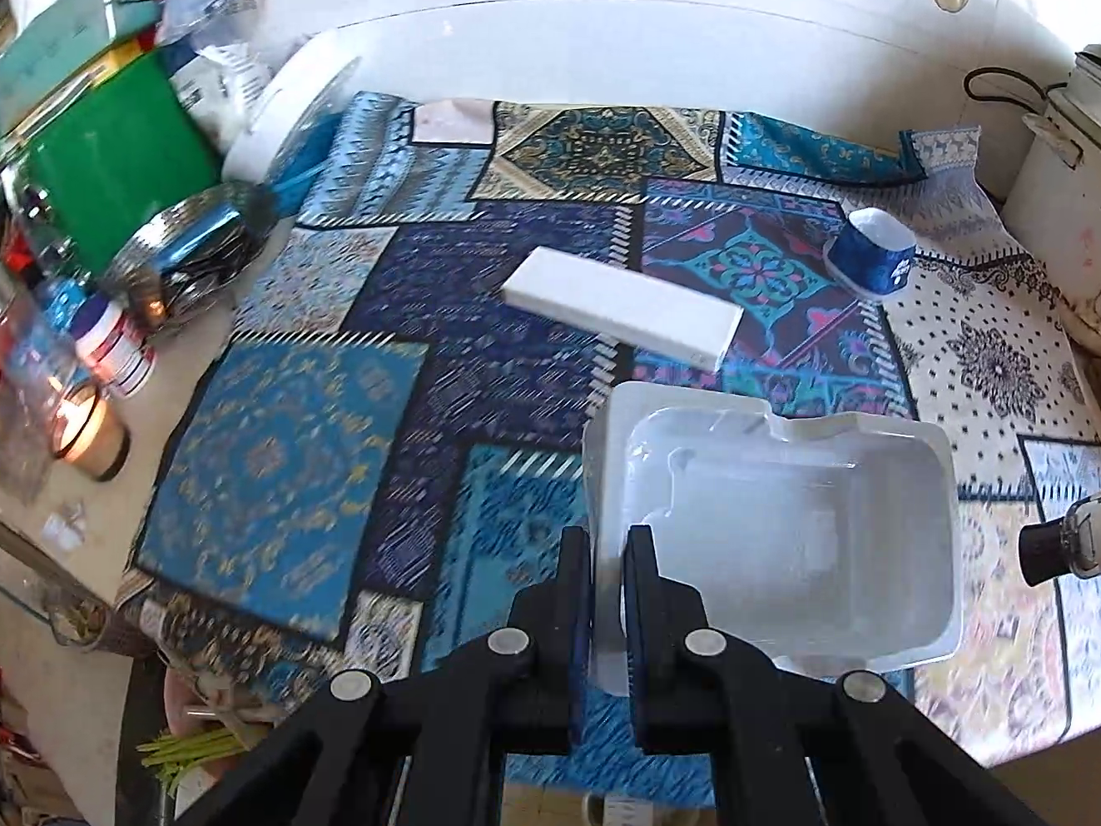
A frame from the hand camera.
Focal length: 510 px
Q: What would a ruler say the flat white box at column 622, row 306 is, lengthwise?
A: 156 mm
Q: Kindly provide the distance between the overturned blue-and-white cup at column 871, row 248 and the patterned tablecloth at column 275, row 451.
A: 439 mm
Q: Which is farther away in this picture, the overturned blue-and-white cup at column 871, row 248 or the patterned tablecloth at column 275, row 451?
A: the overturned blue-and-white cup
